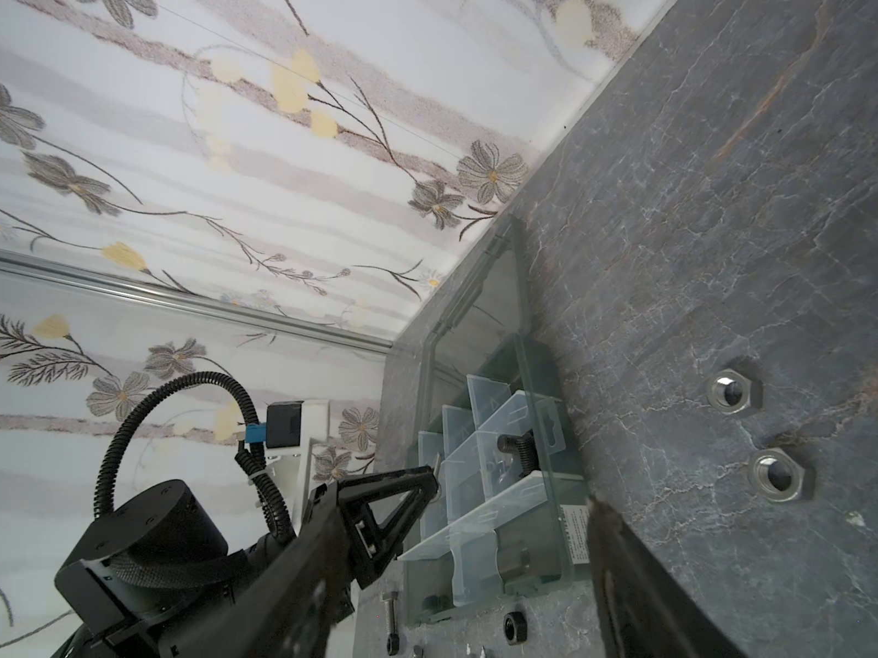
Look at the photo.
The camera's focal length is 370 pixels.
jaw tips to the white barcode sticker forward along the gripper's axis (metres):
0.12
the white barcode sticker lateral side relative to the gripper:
right
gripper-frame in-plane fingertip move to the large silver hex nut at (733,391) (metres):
right by 0.16 / down by 0.05
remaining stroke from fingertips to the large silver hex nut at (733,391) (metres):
0.12
